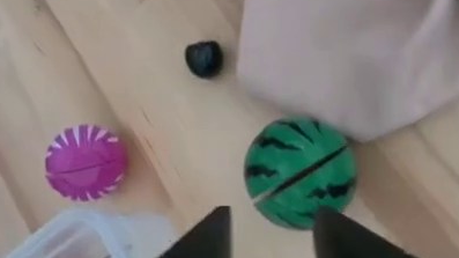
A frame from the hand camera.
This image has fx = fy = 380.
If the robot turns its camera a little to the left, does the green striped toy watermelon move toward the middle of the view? no
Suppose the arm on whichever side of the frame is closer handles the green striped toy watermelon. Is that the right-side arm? yes
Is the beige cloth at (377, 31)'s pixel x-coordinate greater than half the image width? yes
